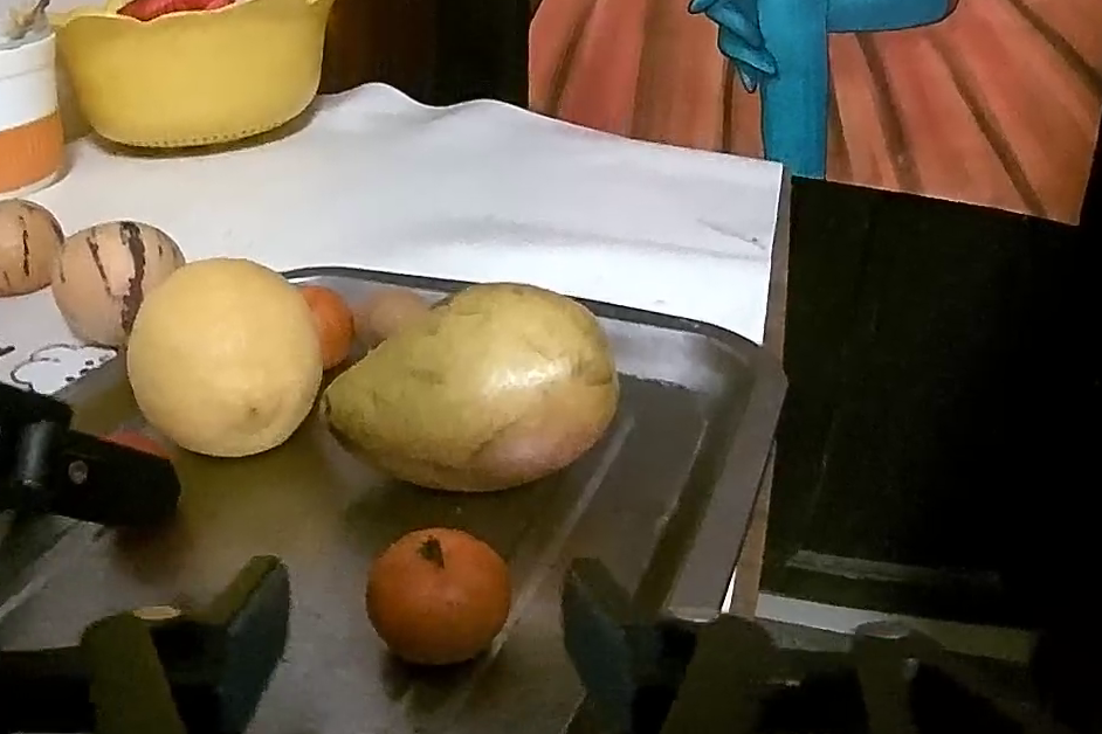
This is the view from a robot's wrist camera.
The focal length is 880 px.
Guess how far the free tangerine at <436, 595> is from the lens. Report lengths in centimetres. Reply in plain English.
The distance from the camera to the free tangerine at <436, 595> is 16.6 centimetres.
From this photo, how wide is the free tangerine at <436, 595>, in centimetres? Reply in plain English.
To grasp the free tangerine at <436, 595>, the gripper must open about 2.9 centimetres.
